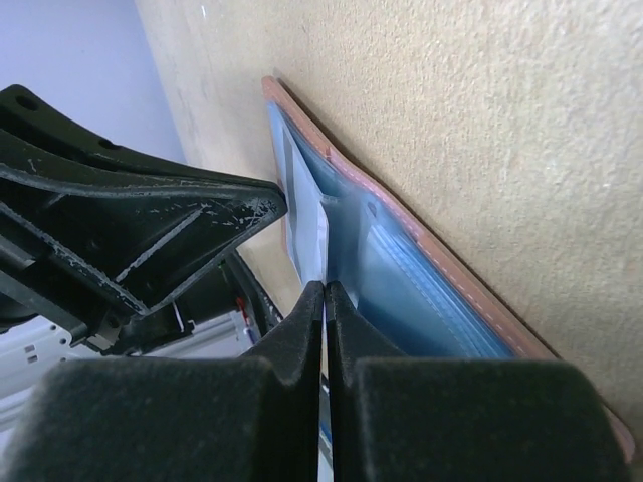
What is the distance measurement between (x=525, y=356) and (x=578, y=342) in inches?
0.52

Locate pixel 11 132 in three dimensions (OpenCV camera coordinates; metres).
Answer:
(-0.124, -0.045, 0.152)

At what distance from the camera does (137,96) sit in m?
0.612

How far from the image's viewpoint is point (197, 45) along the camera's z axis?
272mm

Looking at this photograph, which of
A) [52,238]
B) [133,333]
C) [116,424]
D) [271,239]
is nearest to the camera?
[116,424]

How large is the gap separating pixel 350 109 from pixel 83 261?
122 millimetres

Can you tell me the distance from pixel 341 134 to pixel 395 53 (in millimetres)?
39

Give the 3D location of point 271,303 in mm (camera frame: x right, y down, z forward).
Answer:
(-51, 52, 360)

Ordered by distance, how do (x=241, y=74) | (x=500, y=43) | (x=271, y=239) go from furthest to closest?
(x=271, y=239), (x=241, y=74), (x=500, y=43)

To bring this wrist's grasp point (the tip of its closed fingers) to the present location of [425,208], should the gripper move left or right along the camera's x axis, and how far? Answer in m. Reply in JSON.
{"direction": "right", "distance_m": 0.026}

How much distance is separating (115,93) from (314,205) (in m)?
0.605

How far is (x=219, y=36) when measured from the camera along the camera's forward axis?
214 mm

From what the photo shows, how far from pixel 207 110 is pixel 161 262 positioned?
0.189 metres

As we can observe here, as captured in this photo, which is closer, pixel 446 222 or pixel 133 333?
pixel 446 222

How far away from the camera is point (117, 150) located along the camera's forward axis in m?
0.172

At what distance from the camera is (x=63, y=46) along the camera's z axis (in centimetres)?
55.0

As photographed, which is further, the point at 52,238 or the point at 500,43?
the point at 52,238

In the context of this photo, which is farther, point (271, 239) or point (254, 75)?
point (271, 239)

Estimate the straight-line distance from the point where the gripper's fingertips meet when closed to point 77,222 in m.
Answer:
0.104

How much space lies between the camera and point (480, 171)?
78mm

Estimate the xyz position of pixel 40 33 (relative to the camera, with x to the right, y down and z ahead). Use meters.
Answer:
(-0.393, -0.291, 0.534)

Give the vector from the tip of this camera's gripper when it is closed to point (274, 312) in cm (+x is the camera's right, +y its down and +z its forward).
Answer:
(-4.6, 4.3, 20.2)

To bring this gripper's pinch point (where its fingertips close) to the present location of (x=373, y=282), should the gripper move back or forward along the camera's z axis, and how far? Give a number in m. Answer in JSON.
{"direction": "back", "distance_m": 0.029}

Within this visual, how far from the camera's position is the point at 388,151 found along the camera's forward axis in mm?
105

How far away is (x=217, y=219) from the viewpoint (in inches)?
6.77

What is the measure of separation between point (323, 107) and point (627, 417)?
0.112m

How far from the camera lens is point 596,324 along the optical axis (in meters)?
0.066
